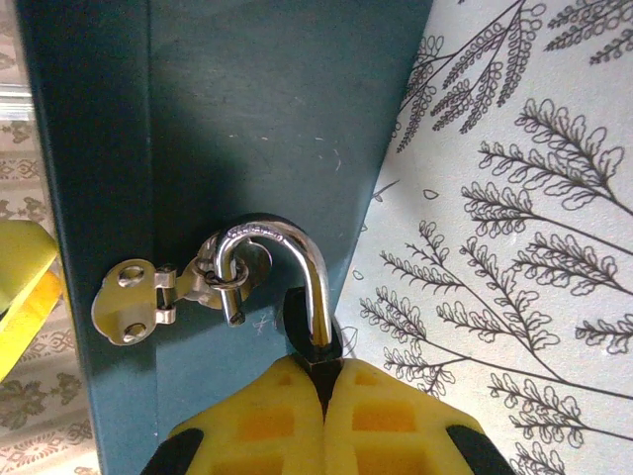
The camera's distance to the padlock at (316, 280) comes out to 3 in.
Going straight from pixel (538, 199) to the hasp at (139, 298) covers 3 in.
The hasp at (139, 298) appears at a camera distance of 3 in.
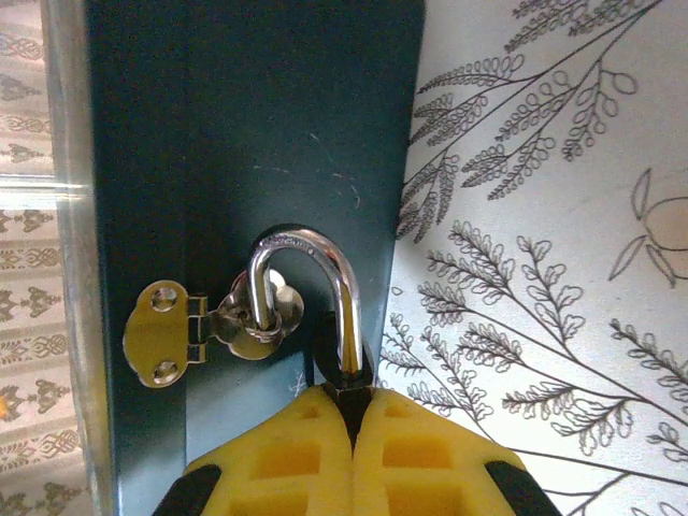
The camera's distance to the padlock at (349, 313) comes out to 3 in.
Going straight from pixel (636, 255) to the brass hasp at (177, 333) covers 3 in.
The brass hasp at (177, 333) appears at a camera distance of 3 in.
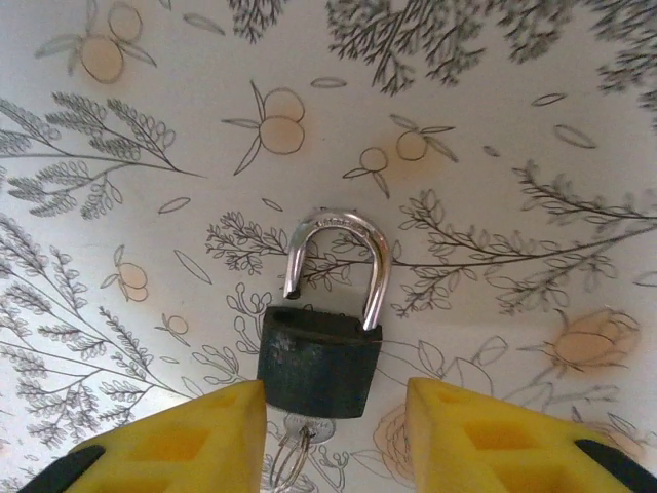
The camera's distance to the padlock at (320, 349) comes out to 4 in.
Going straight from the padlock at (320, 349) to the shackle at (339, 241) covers 1 in.
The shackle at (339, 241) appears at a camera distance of 4 in.
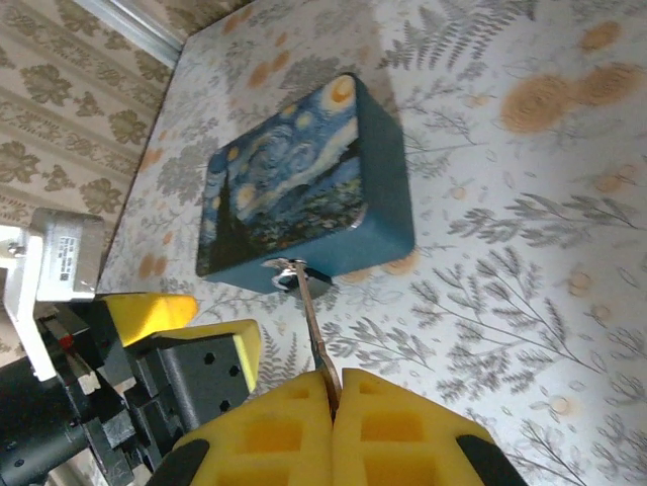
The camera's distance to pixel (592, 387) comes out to 8 in.
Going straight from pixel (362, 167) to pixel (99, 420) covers 8 in.
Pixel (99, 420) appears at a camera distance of 7 in.
